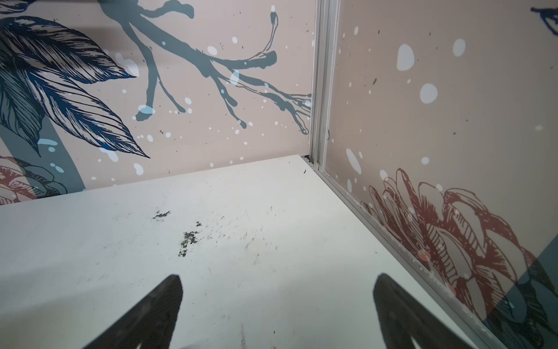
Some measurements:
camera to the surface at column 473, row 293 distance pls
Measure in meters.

0.248 m

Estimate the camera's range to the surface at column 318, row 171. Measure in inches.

20.3 in

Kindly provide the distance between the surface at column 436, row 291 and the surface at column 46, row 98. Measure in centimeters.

72.9 cm

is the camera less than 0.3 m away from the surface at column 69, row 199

No

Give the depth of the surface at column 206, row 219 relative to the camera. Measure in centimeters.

34.9 cm

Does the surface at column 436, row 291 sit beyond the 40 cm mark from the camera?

No

